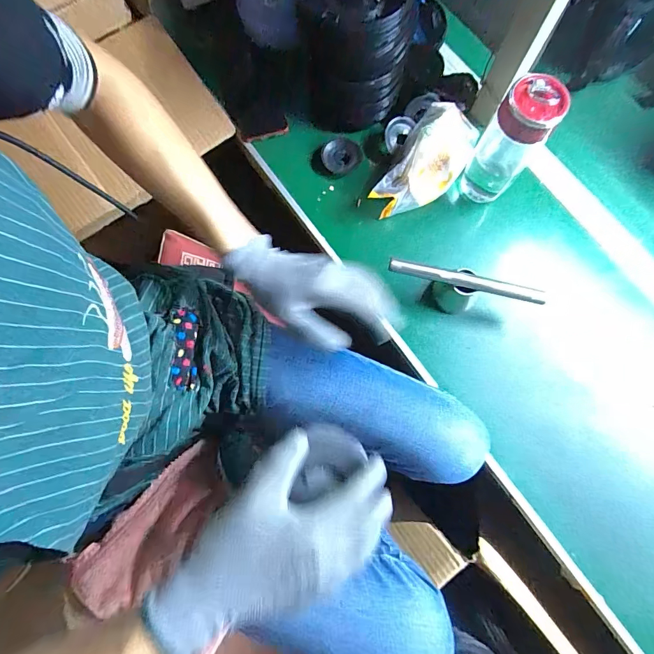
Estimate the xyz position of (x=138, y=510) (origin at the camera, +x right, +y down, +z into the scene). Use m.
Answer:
(-0.201, 0.197, 0.415)

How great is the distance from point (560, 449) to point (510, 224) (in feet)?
1.083

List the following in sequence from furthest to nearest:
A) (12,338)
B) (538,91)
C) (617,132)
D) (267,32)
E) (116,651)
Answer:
1. (617,132)
2. (267,32)
3. (538,91)
4. (116,651)
5. (12,338)

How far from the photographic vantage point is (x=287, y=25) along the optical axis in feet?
1.922

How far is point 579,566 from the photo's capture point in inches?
19.00

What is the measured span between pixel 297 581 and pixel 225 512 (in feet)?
0.228

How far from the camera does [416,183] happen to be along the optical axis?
0.549 m

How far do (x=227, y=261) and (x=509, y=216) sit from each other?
0.436m

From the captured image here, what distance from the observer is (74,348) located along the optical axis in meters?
0.255

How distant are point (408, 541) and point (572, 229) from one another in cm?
51.6

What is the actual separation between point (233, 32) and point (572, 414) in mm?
799

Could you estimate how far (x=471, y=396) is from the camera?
0.534 meters

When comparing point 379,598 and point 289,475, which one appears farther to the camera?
point 379,598

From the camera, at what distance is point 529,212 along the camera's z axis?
579 mm

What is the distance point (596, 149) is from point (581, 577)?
0.738 m

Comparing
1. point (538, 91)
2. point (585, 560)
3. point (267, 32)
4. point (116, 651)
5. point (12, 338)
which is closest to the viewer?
point (12, 338)

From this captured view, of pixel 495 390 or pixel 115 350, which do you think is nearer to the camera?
pixel 115 350

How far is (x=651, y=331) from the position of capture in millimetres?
557

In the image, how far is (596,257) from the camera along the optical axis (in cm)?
58.2

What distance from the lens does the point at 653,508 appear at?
1.637 feet

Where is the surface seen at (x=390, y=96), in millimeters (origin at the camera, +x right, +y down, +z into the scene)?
(93, -339, 572)

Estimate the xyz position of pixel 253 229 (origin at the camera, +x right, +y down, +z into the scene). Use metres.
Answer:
(-0.079, -0.104, 0.414)

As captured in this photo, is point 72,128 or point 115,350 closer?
point 115,350
